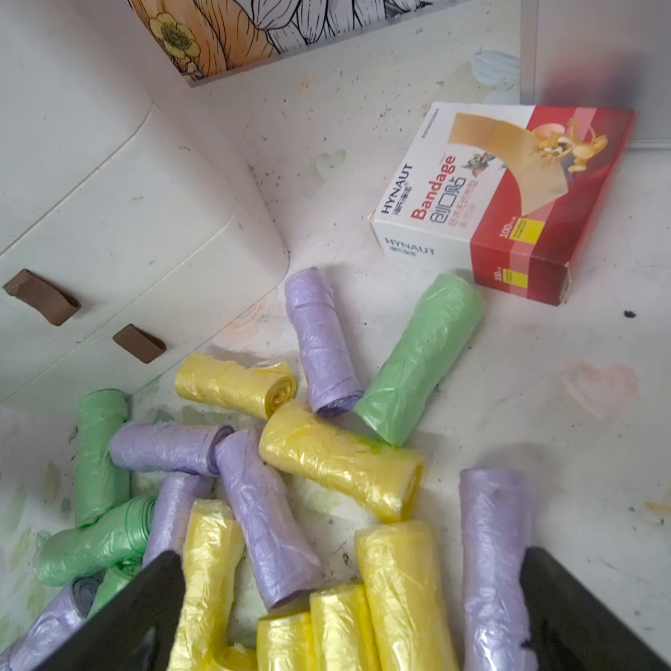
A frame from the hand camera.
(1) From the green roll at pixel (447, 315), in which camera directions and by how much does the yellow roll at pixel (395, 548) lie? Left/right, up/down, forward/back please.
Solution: 0.036m left, 0.119m down, 0.032m back
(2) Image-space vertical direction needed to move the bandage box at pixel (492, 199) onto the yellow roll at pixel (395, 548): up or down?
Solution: Down
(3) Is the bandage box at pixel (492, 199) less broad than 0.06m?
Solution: No
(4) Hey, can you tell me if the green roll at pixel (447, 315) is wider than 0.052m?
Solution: No
